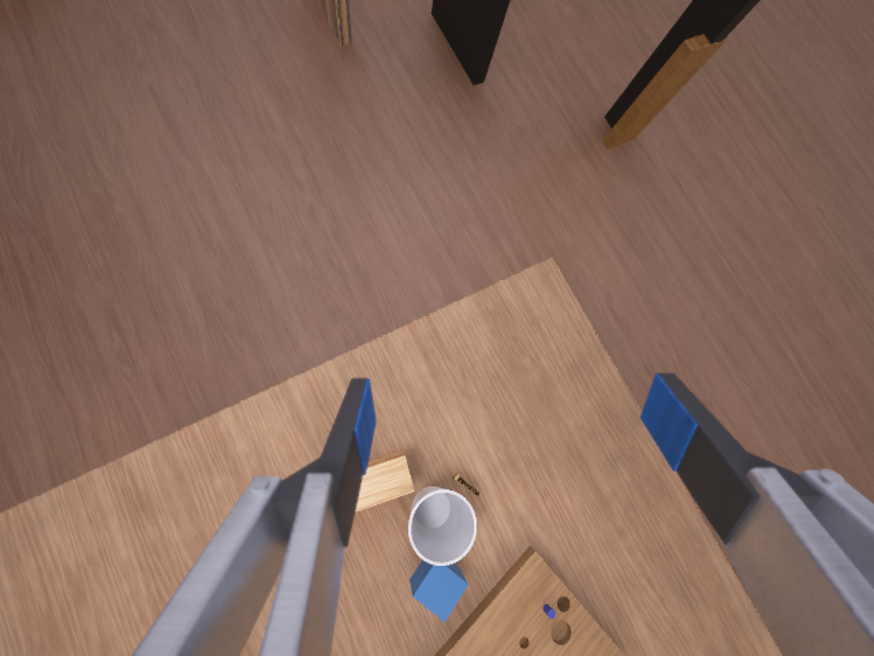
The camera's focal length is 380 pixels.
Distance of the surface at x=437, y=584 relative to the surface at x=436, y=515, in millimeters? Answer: 78
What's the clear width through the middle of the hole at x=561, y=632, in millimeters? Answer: 28
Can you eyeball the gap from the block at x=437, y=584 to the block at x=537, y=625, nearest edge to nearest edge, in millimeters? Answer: 40
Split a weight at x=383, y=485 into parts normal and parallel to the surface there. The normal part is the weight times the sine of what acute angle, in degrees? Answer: 90
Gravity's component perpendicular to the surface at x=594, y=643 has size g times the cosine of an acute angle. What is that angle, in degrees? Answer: 0
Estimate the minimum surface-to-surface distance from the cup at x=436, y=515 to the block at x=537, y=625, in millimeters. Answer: 100
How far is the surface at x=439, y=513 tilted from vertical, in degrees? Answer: 89
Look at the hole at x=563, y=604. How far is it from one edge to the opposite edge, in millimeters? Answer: 18
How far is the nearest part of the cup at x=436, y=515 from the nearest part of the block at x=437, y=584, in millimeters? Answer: 13
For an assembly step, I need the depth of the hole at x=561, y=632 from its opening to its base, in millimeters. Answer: 10
